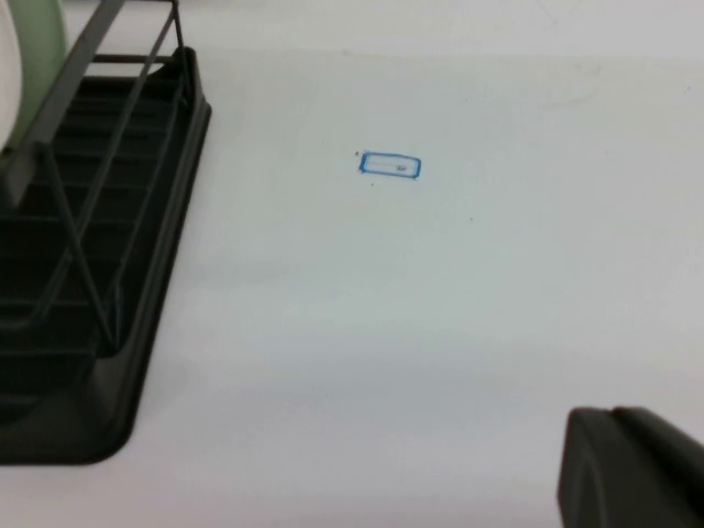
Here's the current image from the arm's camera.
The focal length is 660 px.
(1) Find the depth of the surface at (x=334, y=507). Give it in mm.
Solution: 242 millimetres
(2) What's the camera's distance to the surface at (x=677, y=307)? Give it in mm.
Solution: 328 millimetres
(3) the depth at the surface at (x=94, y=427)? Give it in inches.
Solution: 9.3 inches
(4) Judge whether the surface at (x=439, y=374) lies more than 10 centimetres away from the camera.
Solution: yes
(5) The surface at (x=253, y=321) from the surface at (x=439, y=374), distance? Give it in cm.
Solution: 8.8 centimetres
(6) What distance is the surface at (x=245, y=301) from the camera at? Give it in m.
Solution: 0.314 metres
